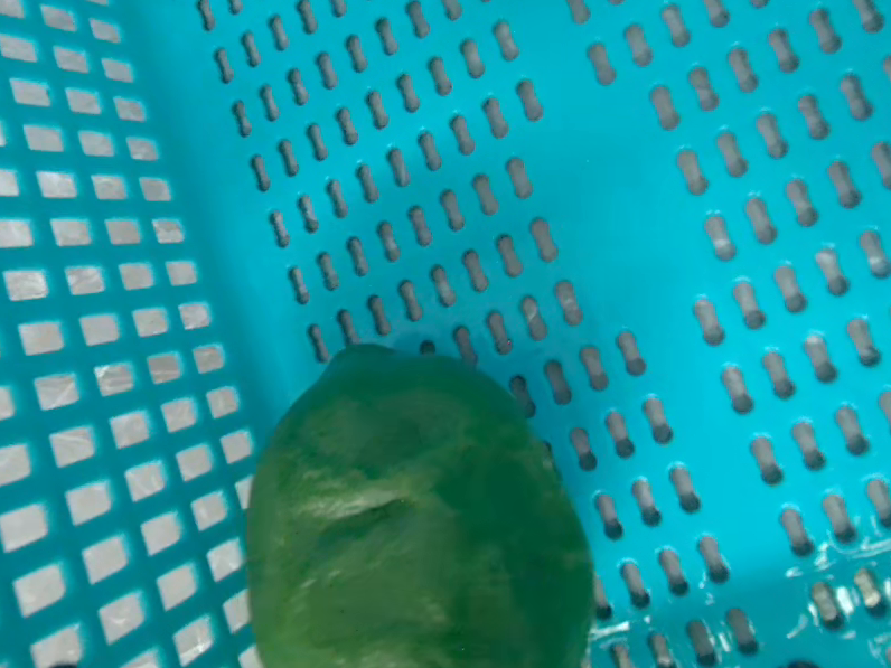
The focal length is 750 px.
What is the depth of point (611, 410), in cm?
17.4
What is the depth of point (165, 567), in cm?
15.2
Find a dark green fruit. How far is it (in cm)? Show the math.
Position in the image: (415, 599)
Edge pixels: (245, 568), (587, 636)
Size in the image = √((587 − 245)² + (636 − 568)²) = 349 px
Physical size ≈ 6.4 cm
Depth = focal length × physical size / size in the image = 750 × 6.4 / 349 = 13.8 cm
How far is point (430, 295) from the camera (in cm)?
18.6
